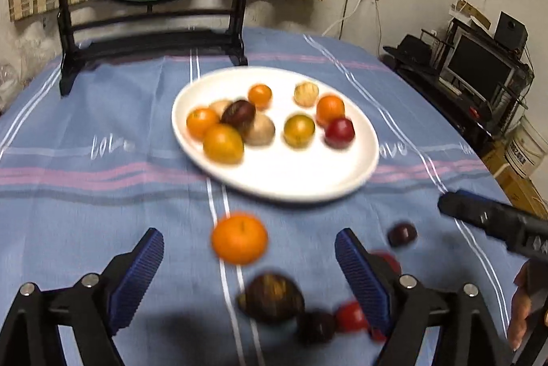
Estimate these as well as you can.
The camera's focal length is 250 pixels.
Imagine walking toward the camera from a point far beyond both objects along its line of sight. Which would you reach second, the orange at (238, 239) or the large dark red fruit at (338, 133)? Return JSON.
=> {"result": "the orange"}
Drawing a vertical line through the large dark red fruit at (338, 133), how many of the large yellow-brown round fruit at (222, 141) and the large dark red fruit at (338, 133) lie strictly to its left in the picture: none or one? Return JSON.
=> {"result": "one"}
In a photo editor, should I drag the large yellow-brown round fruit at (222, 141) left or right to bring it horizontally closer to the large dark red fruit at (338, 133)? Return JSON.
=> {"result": "right"}
